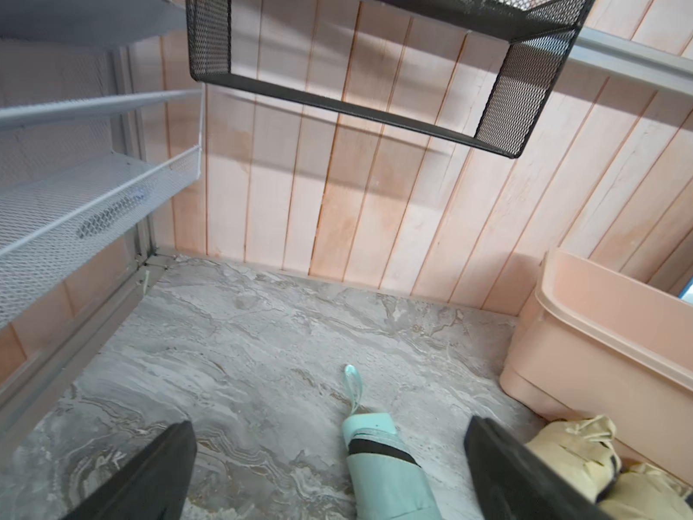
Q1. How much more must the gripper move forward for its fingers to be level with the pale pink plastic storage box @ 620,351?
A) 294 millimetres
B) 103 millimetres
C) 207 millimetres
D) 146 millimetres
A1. D)

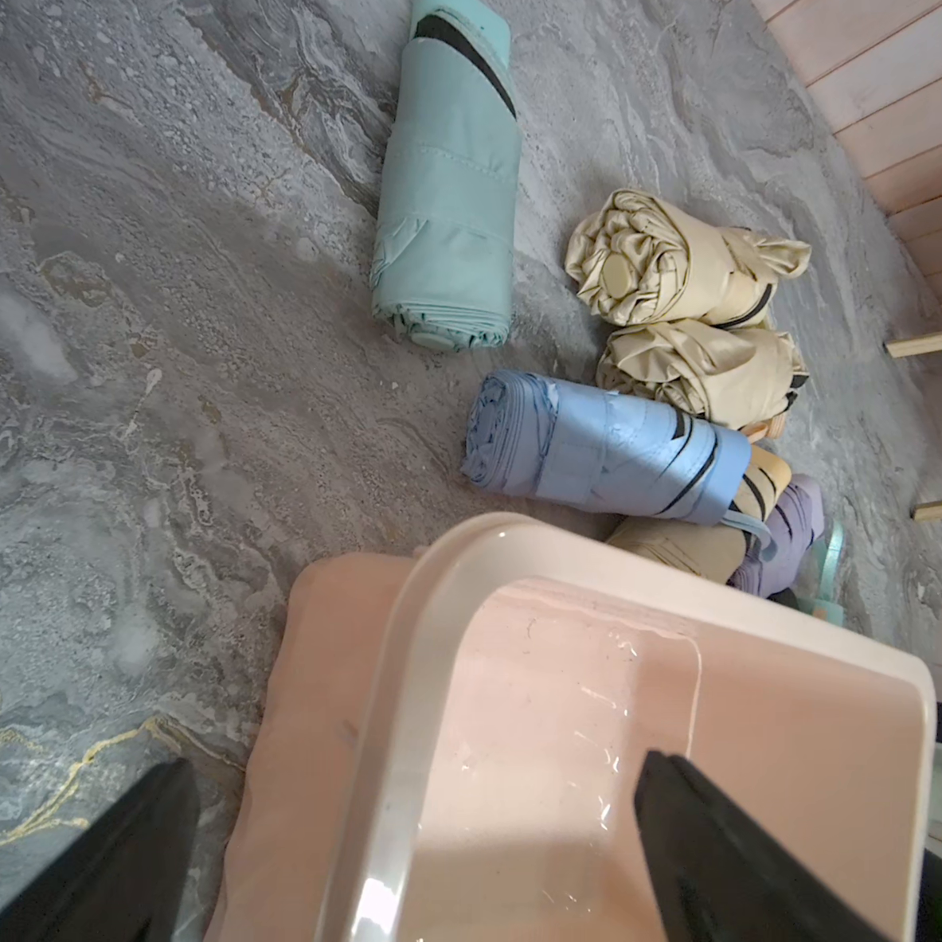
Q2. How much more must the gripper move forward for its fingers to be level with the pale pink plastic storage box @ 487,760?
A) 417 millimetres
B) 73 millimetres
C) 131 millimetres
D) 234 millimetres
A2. C)

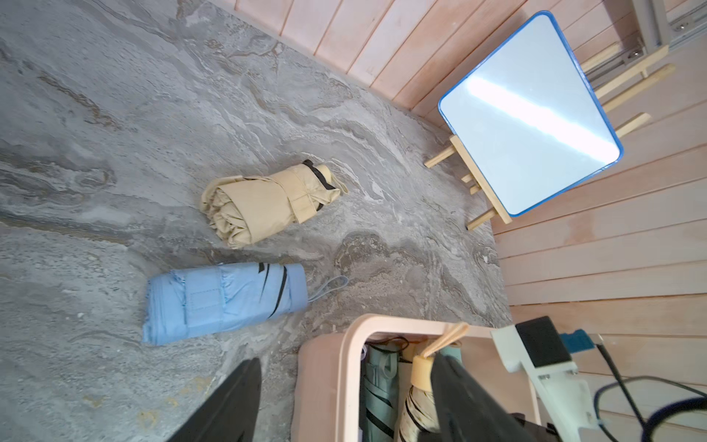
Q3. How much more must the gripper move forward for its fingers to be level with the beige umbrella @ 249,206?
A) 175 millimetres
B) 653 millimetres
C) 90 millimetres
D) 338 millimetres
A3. A)

